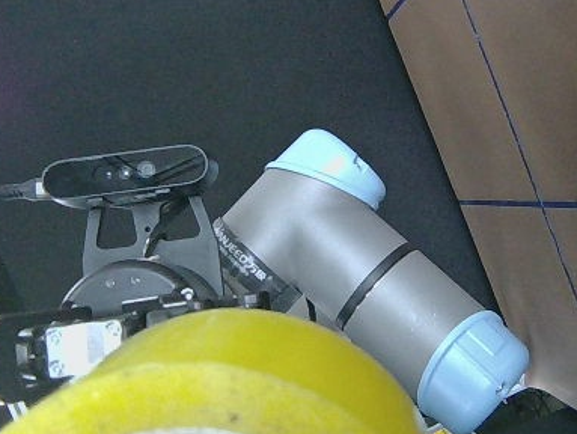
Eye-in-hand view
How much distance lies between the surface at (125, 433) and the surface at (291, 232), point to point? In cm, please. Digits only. 32
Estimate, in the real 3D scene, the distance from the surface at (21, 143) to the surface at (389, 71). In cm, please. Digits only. 74
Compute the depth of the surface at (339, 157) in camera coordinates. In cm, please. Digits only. 45
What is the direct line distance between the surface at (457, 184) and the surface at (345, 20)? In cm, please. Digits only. 41
